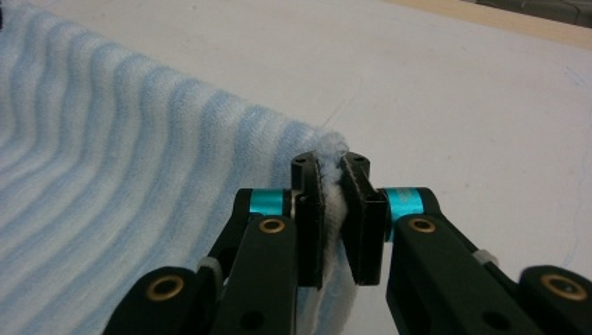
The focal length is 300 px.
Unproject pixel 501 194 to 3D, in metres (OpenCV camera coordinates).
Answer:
(0.105, 0.013, 0.152)

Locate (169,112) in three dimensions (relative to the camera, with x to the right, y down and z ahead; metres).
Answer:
(-0.058, -0.026, 0.140)

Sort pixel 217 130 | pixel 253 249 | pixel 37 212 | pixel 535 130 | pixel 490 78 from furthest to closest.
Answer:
1. pixel 490 78
2. pixel 535 130
3. pixel 37 212
4. pixel 217 130
5. pixel 253 249

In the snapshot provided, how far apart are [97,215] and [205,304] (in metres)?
0.12

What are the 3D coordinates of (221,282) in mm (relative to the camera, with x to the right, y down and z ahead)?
(-15, 24, 62)

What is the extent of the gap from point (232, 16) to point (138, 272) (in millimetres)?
233

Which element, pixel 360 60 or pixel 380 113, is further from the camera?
pixel 360 60

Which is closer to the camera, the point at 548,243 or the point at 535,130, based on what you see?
the point at 548,243

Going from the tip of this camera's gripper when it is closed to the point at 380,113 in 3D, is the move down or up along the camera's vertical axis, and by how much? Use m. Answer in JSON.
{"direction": "up", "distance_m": 0.042}

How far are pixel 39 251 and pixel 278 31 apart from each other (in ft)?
0.70

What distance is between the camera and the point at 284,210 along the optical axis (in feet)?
0.26

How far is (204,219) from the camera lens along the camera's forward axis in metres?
0.13

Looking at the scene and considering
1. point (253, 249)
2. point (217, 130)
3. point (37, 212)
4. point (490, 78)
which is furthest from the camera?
point (490, 78)

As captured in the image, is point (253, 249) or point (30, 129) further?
point (30, 129)

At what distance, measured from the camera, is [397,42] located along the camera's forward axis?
230mm

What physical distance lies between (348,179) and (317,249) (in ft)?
0.08

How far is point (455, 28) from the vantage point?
0.24 m

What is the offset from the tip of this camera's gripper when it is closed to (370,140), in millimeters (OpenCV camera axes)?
(35, -24, 64)

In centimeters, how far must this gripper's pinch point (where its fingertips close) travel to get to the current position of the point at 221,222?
4.3

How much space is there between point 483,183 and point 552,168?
0.04 meters

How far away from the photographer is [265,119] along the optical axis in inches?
4.77

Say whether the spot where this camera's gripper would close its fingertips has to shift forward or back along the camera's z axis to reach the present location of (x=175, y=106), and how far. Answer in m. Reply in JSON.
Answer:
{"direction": "forward", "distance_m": 0.026}

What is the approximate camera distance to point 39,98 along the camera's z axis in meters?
0.18

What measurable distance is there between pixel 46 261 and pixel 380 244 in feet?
0.50

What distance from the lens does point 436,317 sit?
52 millimetres

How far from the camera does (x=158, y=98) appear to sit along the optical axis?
0.468 feet

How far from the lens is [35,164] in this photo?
0.17 meters
